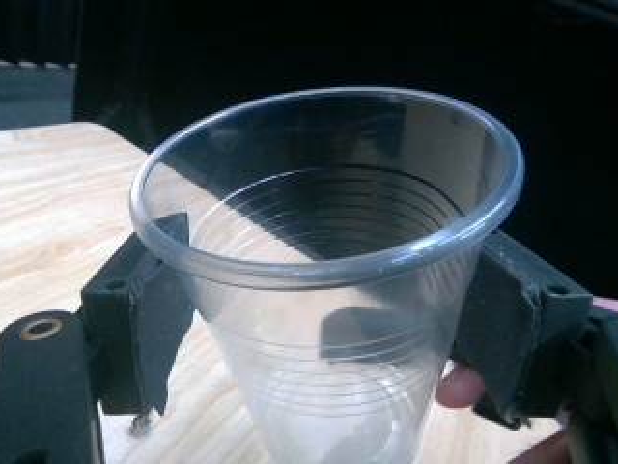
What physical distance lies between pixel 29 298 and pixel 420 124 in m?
0.278

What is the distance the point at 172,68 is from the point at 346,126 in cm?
115.6

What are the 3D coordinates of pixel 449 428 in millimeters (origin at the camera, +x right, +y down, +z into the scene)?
(104, 147, 322)

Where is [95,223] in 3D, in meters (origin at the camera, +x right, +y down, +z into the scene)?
(-0.188, -0.008, 0.354)

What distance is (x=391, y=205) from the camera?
11.3 centimetres

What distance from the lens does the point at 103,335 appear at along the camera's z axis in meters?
0.071

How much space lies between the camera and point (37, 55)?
2.069m

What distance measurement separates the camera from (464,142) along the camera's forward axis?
0.088 m

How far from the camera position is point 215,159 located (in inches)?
3.92

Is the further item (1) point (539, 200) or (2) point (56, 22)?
(2) point (56, 22)

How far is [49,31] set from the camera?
206.3cm

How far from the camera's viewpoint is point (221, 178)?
4.03 inches

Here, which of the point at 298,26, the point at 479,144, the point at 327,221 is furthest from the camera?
the point at 298,26

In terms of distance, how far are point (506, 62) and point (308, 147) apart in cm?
71.9

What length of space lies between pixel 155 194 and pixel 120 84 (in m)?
1.377

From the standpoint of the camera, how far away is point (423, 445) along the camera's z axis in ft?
0.979

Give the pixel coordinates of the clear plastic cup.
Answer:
[331, 281]

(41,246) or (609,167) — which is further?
(609,167)
